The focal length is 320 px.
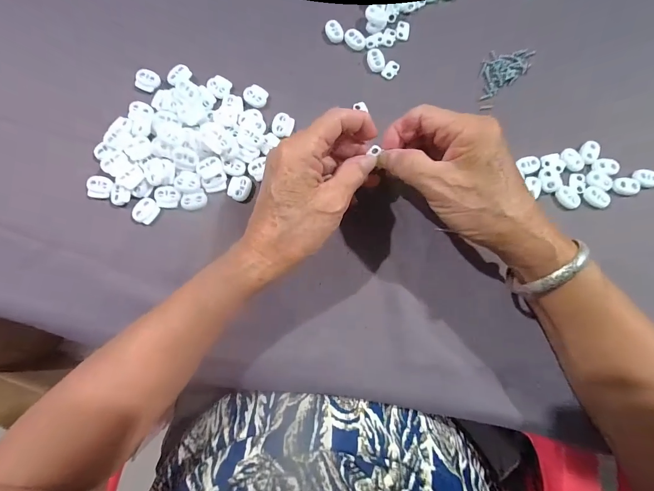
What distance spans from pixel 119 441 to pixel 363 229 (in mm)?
235

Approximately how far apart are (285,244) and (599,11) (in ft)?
1.866

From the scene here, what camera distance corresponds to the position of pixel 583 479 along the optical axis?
0.948 ft

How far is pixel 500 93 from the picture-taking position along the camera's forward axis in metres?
0.575

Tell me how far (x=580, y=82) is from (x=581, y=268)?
1.405ft

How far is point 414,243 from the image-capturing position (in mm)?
282

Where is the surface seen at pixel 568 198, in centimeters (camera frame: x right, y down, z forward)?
(21.3, -4.1, 29.0)

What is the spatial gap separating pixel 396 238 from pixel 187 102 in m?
0.217

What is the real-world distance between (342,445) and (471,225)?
18.5 centimetres

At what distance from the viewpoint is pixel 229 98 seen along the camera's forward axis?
29.0 centimetres

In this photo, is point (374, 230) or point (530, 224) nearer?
point (530, 224)

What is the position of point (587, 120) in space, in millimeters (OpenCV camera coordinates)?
(377, -181, 475)

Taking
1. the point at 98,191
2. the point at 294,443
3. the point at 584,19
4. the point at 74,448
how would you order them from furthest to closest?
1. the point at 584,19
2. the point at 98,191
3. the point at 294,443
4. the point at 74,448

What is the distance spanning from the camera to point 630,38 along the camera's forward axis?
42.3cm

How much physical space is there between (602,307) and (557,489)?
203 millimetres

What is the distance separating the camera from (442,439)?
0.276m

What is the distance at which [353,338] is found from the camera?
27.4 cm

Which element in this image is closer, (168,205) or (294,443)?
(294,443)

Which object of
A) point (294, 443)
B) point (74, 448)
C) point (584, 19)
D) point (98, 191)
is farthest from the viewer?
point (584, 19)

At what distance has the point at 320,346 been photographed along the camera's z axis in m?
0.272

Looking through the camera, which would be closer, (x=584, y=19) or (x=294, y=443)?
(x=294, y=443)

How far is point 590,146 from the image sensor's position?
299 millimetres

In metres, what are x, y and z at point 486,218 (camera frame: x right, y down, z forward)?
(0.102, -0.017, 0.208)
